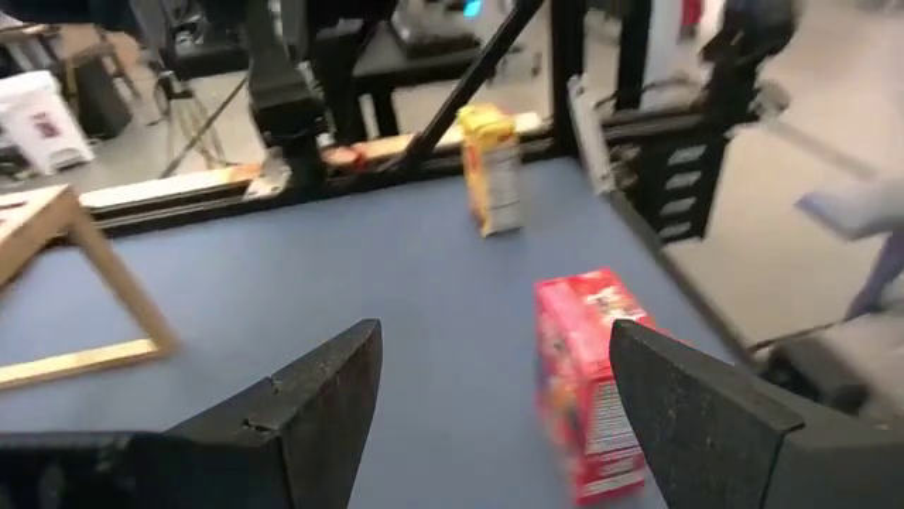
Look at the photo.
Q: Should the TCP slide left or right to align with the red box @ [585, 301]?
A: right
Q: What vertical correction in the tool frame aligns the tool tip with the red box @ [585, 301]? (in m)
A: 0.045 m down
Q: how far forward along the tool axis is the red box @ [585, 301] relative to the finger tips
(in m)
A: 0.116 m
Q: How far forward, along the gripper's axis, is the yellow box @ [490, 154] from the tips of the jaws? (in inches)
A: 14.1 in
